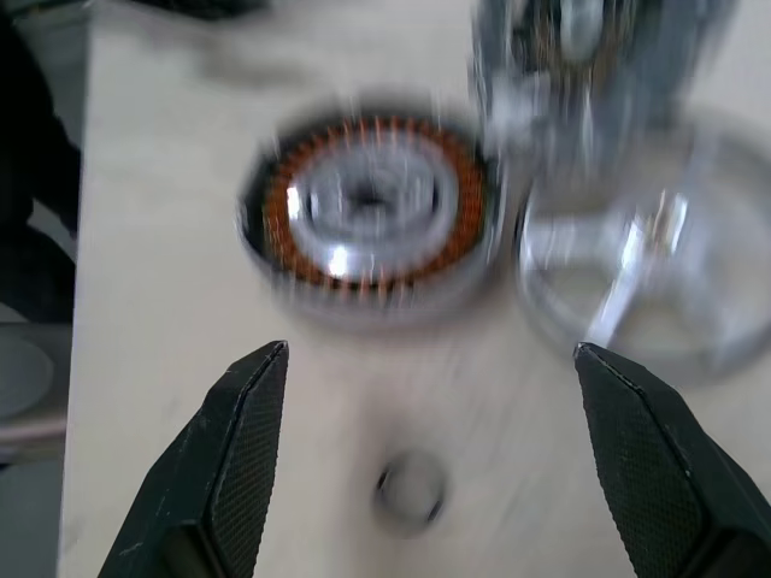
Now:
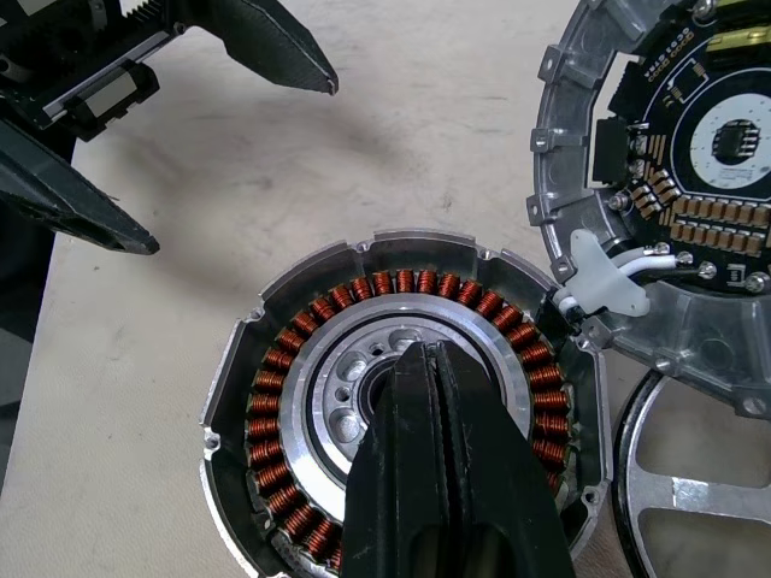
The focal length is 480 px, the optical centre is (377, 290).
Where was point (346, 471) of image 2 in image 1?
[334, 231]
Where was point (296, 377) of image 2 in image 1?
[299, 182]
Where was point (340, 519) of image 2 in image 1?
[329, 257]
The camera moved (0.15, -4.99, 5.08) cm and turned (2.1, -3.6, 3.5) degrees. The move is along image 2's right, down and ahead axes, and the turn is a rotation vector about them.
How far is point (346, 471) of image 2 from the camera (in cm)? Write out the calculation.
Same point in image 1: (334, 231)
Lens distortion: small
With the camera's turn undone = (334, 231) rotated by (-2.1, 3.6, -3.5) degrees = (361, 251)
Disparity in y = 251 − 471 = -220 px
Pixels from centre = 251 − 290 = -39 px
Depth = (focal length × move down − pixels from centre × move ahead) ÷ disparity = (480 × (-4.99) − (-39) × 5.08) ÷ (-220) = (-2395.2 − (-198.12)) ÷ (-220) = -2197.08 ÷ (-220) = 10.0 cm
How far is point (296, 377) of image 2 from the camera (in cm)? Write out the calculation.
Same point in image 1: (299, 182)
Lens distortion: small
With the camera's turn undone = (299, 182) rotated by (-2.1, 3.6, -3.5) degrees = (324, 205)
Disparity in y = 205 − 377 = -172 px
Pixels from centre = 205 − 290 = -85 px
Depth = (focal length × move down − pixels from centre × move ahead) ÷ disparity = (480 × (-4.99) − (-85) × 5.08) ÷ (-172) = (-2395.2 − (-431.8)) ÷ (-172) = -1963.4 ÷ (-172) = 11.4 cm
